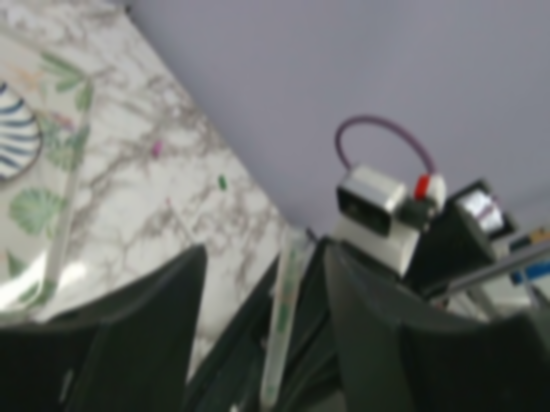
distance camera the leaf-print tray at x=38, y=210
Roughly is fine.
16 inches
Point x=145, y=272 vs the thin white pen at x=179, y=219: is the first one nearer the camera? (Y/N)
Y
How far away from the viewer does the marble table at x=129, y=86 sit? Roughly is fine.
27 inches
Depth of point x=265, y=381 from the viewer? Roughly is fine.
7 inches
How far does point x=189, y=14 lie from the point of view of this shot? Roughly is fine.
32 inches
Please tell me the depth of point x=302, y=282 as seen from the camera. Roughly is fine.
10 inches
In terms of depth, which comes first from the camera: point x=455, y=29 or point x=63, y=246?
Point x=63, y=246
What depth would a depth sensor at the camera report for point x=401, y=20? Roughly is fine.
27 inches
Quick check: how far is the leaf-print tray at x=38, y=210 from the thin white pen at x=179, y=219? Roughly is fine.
8 inches
